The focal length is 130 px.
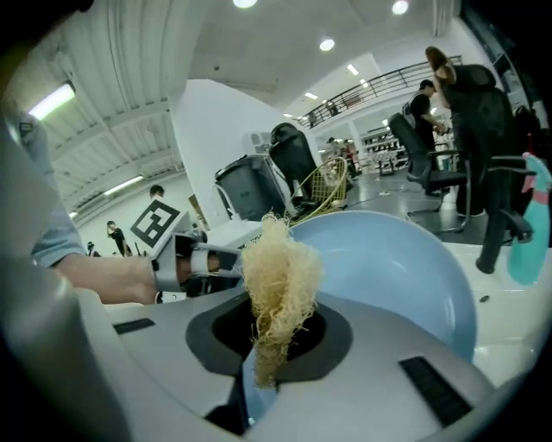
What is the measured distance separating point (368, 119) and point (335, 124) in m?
1.303

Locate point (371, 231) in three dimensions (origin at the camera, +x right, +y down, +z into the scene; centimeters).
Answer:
(12.8, 1.6, 15.0)

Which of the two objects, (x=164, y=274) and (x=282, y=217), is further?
(x=282, y=217)

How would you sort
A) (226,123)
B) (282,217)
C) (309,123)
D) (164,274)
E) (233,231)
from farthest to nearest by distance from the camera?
(309,123) → (226,123) → (282,217) → (233,231) → (164,274)

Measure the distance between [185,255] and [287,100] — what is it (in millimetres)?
7388

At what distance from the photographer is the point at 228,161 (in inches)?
89.06

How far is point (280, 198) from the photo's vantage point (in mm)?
1412

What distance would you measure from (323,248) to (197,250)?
0.526 feet

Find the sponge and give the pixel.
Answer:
(279, 284)

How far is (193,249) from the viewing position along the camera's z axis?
0.435 feet

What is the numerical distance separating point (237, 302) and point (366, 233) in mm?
171

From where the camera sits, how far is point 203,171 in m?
1.437

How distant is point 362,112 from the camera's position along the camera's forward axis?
3.380 meters

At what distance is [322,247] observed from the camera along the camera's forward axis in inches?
6.85

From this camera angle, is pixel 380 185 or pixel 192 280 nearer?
pixel 192 280

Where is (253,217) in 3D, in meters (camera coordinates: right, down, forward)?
(-0.218, -0.023, 1.300)

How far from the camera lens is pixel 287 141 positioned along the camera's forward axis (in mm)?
956

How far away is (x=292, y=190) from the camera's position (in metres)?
1.221
